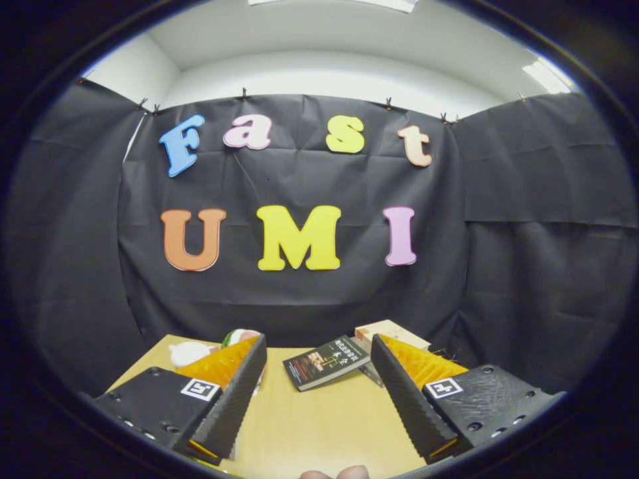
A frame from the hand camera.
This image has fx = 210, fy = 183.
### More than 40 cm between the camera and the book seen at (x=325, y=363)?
yes

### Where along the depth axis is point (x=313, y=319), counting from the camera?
roughly 88.8 cm

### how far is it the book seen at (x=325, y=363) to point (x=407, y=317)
roughly 57.5 cm

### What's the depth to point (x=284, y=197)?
roughly 89.0 cm

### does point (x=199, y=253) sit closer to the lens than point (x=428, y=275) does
yes

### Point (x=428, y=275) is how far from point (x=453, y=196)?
roughly 52.3 cm

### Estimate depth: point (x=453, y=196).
roughly 100.0 cm

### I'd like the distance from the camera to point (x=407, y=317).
roughly 95.5 cm

